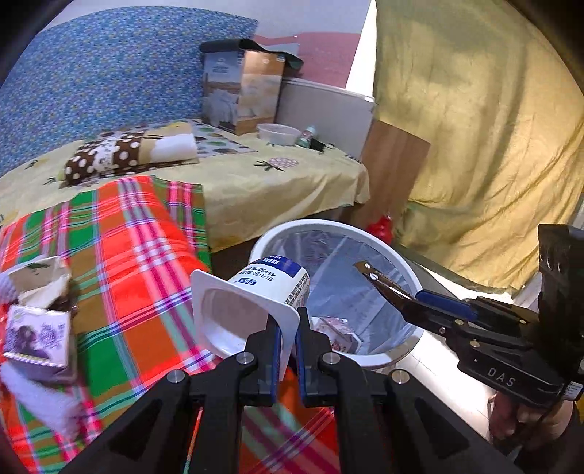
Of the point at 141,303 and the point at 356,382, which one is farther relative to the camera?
the point at 141,303

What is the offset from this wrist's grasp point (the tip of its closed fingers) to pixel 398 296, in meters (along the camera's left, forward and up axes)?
(-0.090, 0.040, 0.001)

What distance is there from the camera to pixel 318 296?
416 millimetres

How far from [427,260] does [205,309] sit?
1.154m

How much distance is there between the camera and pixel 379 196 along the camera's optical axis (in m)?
1.013

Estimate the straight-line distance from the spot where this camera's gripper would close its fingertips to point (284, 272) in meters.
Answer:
0.025

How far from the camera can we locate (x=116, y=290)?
17.5cm

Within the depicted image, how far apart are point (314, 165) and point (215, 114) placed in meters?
0.763

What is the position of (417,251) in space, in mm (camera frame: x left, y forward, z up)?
(-640, 1014, 21)

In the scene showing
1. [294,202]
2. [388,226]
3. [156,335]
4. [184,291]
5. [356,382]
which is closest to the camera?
[356,382]

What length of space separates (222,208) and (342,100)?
0.868 meters

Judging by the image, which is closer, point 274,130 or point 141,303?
point 141,303

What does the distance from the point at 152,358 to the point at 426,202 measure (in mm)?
1137

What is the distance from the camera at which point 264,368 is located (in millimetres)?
78

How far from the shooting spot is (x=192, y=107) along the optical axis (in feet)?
3.653

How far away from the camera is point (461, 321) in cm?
11.8

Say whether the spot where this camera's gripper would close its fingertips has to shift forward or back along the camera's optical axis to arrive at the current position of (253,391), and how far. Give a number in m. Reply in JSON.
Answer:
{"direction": "back", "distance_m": 0.062}

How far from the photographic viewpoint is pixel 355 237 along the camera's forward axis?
368 mm

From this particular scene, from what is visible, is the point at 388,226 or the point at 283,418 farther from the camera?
the point at 388,226

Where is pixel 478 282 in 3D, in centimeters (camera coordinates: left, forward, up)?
(-96.3, 85.2, -13.6)

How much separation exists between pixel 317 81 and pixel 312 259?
1.189m

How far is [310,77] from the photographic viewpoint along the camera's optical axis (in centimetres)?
102.3

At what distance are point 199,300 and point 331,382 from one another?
8.7 centimetres

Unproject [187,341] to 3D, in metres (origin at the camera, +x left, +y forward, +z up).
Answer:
(0.088, 0.167, -0.073)

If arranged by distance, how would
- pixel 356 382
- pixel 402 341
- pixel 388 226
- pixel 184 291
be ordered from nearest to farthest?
pixel 356 382 → pixel 184 291 → pixel 402 341 → pixel 388 226

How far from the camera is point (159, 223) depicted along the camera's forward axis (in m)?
0.264

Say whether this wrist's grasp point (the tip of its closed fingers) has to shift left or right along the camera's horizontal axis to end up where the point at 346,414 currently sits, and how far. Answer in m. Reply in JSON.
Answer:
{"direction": "right", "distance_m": 0.016}
